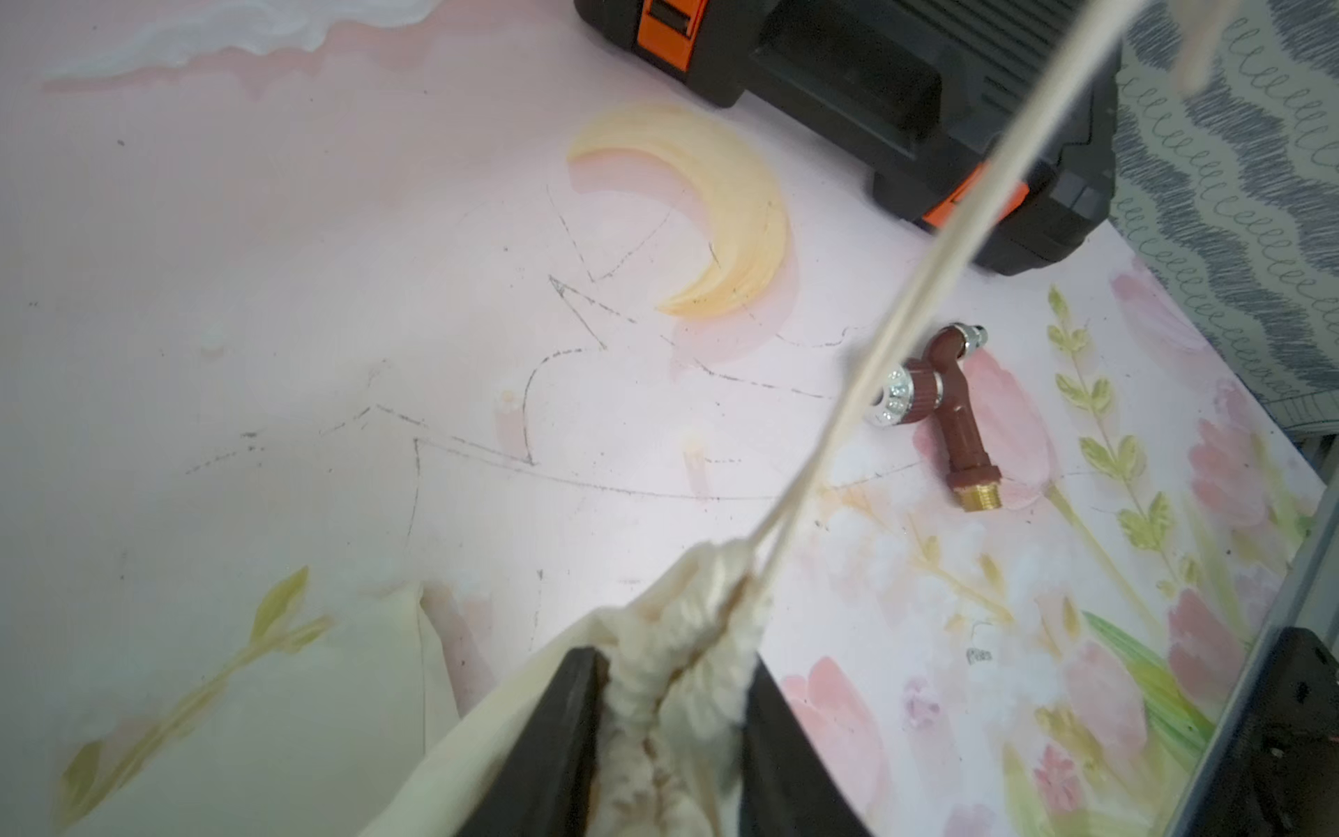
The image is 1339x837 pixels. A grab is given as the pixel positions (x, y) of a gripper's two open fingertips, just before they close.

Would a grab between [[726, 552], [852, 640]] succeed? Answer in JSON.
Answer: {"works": false, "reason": "off_balance"}

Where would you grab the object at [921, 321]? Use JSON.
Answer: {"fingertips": [[831, 365], [924, 446]]}

